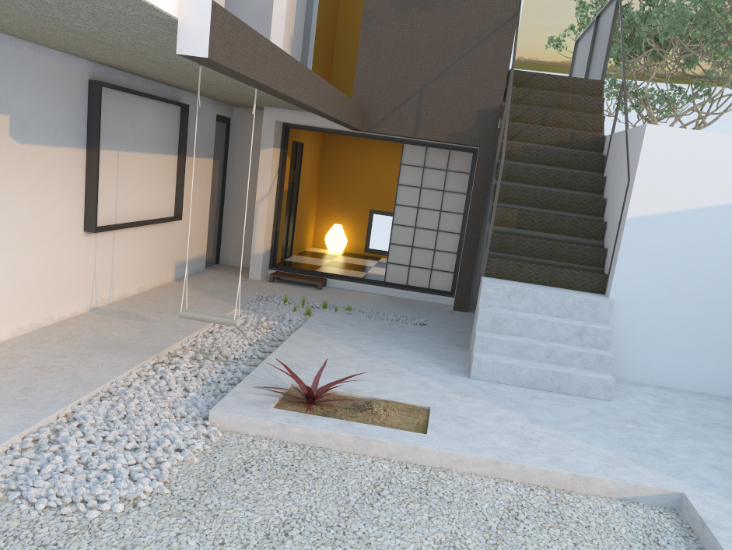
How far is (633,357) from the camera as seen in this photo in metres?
6.18

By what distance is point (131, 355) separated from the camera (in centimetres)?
529

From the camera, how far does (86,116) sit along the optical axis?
237 inches

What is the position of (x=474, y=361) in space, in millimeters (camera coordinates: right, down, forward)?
(893, 710, 5619)

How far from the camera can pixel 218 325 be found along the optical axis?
262 inches

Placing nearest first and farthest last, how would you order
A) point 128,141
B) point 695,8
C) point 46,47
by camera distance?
point 46,47 < point 128,141 < point 695,8

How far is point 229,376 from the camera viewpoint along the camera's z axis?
5.18 metres

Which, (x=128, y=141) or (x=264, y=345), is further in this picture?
(x=128, y=141)

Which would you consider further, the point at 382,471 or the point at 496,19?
the point at 496,19

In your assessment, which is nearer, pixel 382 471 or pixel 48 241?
pixel 382 471

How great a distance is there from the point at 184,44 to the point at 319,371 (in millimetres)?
2322

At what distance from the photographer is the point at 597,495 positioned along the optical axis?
13.0ft

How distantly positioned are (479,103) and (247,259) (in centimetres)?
393

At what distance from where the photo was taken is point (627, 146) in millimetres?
6451

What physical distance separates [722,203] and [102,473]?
5295mm

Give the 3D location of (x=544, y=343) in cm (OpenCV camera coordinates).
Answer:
(151, 58, 578)

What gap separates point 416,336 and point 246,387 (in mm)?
2525

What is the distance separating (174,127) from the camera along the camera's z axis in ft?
25.5

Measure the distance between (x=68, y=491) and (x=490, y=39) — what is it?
22.0 ft

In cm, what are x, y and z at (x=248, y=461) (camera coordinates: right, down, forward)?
(-67, 106, 383)

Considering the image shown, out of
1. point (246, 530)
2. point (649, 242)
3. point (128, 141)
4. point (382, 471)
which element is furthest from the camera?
point (128, 141)

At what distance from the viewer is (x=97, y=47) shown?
4.89 meters

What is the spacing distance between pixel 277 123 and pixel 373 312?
276 cm
